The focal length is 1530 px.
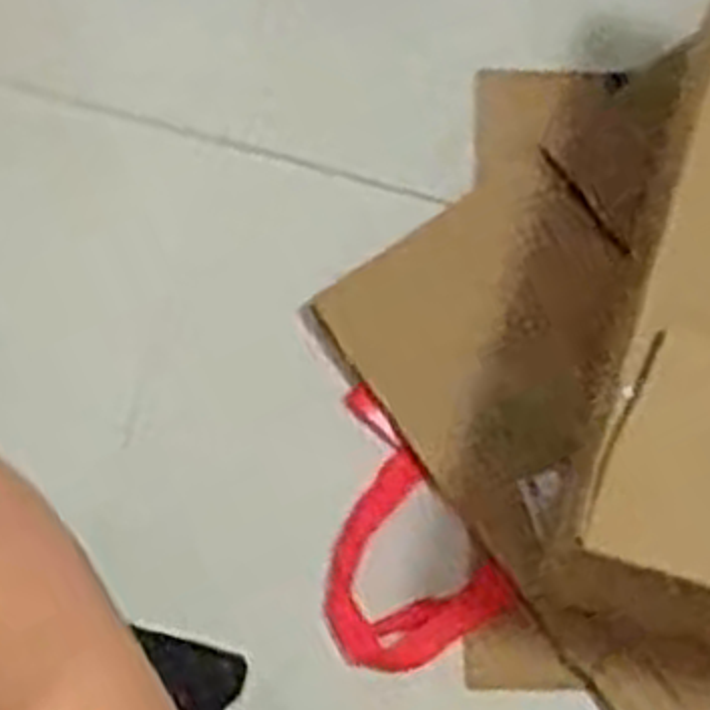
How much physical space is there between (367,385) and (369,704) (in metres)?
0.26

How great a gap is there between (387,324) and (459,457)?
0.13m

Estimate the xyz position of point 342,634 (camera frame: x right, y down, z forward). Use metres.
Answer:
(-0.010, 0.223, 1.209)

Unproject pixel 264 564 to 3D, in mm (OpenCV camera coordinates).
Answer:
(-73, 169, 1232)

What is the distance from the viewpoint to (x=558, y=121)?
130.7 centimetres

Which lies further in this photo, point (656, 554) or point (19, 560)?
point (656, 554)

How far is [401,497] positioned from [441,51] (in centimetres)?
39.1

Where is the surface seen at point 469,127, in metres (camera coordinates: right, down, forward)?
(0.098, -0.192, 1.314)

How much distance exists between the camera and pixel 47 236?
4.278 feet

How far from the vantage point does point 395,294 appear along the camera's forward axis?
1284mm

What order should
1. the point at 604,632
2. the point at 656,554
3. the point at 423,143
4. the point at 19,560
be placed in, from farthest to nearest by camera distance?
the point at 423,143
the point at 604,632
the point at 656,554
the point at 19,560

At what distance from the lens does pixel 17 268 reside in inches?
51.09

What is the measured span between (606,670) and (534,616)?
7.3 cm

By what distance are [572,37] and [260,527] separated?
50.1 centimetres

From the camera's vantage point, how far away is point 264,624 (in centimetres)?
121.5

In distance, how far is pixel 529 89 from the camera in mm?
1322

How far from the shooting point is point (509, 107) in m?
1.32

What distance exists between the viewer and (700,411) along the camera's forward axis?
929mm

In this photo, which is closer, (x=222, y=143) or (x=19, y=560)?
(x=19, y=560)

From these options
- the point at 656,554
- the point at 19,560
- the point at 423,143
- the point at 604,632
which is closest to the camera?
the point at 19,560

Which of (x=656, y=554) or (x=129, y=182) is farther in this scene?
(x=129, y=182)

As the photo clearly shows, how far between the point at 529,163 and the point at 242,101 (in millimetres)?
253

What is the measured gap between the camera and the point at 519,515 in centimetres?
121.7
